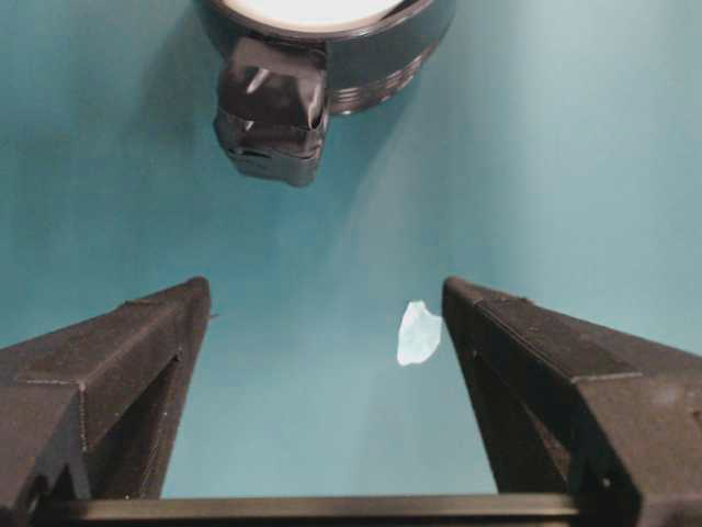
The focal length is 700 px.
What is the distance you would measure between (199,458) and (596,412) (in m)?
0.13

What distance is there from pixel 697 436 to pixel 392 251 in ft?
0.39

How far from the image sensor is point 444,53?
0.20 meters

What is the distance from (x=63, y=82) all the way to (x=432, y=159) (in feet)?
0.36

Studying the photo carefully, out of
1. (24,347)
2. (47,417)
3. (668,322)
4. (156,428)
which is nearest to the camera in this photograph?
(47,417)

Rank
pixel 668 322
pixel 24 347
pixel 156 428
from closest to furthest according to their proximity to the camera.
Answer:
pixel 24 347 < pixel 156 428 < pixel 668 322

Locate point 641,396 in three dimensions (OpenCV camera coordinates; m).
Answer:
(0.040, 0.018, 0.093)

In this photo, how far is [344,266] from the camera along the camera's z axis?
201 millimetres

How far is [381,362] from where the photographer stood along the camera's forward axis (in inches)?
7.82

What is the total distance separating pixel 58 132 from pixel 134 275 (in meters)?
0.05

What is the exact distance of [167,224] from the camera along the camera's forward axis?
202mm

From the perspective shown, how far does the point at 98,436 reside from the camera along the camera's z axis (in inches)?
3.97

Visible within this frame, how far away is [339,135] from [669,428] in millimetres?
135

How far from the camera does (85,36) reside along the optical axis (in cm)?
20.6

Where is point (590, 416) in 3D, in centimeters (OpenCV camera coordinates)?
(3.4, 2.1, 9.4)

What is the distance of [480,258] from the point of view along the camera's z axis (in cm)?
20.0

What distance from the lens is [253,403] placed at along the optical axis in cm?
19.8

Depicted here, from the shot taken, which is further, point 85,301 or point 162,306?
point 85,301

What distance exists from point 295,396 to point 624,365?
113 mm

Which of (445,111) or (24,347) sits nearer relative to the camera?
(24,347)

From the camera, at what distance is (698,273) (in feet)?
0.65

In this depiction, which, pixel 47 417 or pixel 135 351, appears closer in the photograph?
pixel 47 417

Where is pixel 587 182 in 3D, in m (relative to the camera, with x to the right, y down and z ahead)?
(0.072, -0.022, 0.201)
